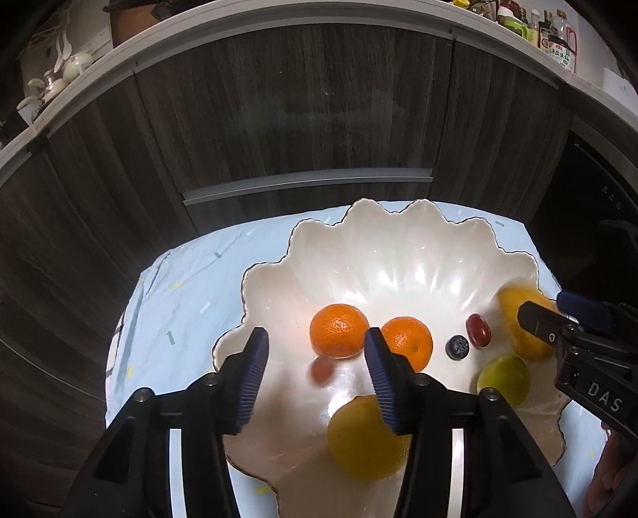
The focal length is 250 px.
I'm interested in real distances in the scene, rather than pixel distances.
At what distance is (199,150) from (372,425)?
0.507 m

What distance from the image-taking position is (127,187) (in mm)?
430

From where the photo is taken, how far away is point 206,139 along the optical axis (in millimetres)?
388

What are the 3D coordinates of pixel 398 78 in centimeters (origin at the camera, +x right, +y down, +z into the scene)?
(14.4, -33.8, 31.4)

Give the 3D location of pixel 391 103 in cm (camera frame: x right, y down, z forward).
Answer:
(13.7, -30.6, 35.6)

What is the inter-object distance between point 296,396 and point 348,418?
5.6cm

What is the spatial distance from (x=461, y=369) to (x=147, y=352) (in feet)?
0.983

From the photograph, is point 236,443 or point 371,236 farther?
point 371,236

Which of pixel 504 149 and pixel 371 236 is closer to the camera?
pixel 371 236

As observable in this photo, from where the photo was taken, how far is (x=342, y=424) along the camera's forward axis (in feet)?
0.401

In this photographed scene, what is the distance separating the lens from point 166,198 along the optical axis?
477mm

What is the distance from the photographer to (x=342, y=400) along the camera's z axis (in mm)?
171

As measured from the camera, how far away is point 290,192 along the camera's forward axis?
0.503m

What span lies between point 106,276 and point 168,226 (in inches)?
12.85

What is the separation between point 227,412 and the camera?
0.065m

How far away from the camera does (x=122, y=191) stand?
0.434 metres

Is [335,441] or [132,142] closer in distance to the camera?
[335,441]

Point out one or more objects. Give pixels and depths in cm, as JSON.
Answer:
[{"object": "blueberry", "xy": [458, 346], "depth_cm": 17.5}, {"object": "red grape", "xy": [478, 328], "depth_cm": 18.1}, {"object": "small blurred red fruit", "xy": [321, 368], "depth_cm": 18.6}, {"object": "yellow round fruit", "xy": [365, 438], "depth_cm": 11.1}, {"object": "white scalloped bowl", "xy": [398, 247], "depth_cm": 22.0}]
